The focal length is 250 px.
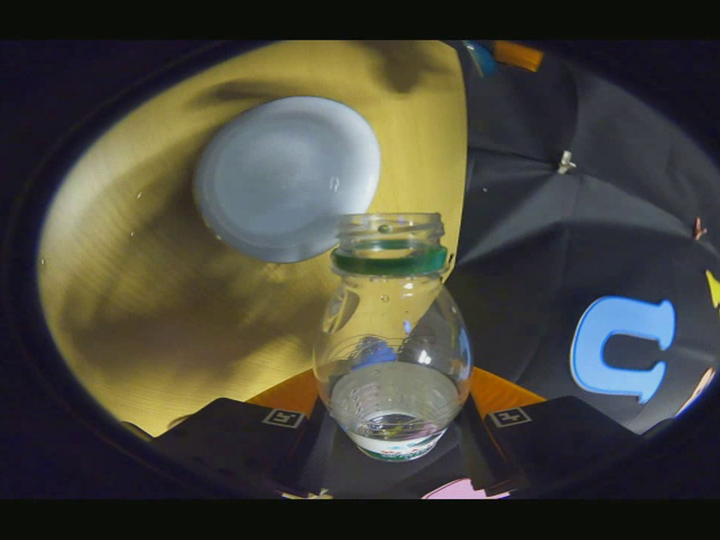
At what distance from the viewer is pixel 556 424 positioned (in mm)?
48

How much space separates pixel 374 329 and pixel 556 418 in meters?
0.081

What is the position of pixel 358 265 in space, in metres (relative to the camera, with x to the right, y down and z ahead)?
(-0.001, -0.002, 0.080)

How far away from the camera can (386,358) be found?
0.081 meters

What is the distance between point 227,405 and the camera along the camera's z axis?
75 mm

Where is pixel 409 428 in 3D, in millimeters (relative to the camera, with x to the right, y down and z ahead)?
(18, 71, 78)

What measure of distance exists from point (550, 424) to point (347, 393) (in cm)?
7.9

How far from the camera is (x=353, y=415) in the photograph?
0.082m

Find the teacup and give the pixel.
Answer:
[286,178]

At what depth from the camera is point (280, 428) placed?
0.217ft

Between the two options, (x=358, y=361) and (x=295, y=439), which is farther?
(x=358, y=361)

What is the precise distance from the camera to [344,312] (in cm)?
8.7

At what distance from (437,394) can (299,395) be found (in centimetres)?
6.3

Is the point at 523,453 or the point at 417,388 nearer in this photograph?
the point at 523,453

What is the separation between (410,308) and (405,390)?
0.035 m

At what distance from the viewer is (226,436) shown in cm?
5.5

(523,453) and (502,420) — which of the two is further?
(502,420)

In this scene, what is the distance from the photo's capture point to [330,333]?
90mm

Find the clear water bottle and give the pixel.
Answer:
(393, 330)
